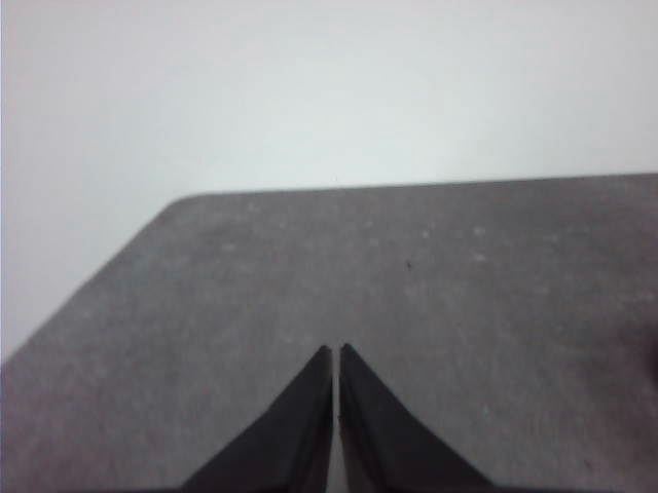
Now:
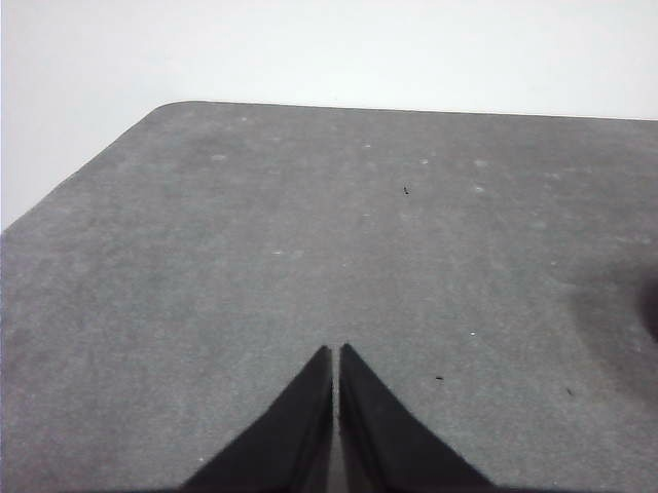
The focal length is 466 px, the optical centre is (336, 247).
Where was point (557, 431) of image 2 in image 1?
out of view
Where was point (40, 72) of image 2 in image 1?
[61, 180]
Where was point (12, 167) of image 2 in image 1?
[35, 269]
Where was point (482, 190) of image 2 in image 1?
[483, 259]
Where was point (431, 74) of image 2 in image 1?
[424, 151]
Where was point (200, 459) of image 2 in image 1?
out of view
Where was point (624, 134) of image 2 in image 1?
[618, 190]
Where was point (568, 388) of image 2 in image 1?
[585, 461]
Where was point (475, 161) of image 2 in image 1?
[474, 230]
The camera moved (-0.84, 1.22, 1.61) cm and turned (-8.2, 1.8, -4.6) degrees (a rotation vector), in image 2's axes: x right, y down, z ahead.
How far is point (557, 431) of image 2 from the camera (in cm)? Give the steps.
Same point in image 1: out of view, so can't triangulate
Depth: about 24.1 cm
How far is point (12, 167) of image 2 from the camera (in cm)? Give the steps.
Same point in image 1: (35, 269)
Lens distortion: small
With the camera's turn undone = (35, 269) rotated by (8.2, -1.8, 4.6) degrees = (13, 176)
Disparity in y = 176 - 167 = 9 px, too small to triangulate
Depth: about 73.5 cm
